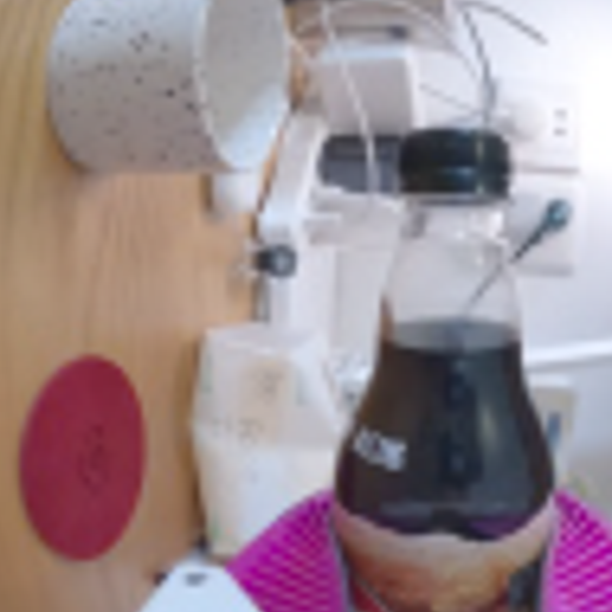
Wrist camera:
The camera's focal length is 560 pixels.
From the lens, the white mug at (164, 61) is about 160 millimetres away.
In this image, the depth of the round red coaster at (80, 447) is roughly 223 millimetres.
Between point (531, 441) and point (357, 48), the distance is 361 millimetres.
The depth at point (344, 248) is 527 millimetres.
Seen from the camera, point (357, 48) lies at a depth of 388 millimetres.
Between point (499, 383) and point (99, 254), the object deeper in the scene is point (99, 254).
Measured from the camera, point (531, 441) is 100 millimetres away.
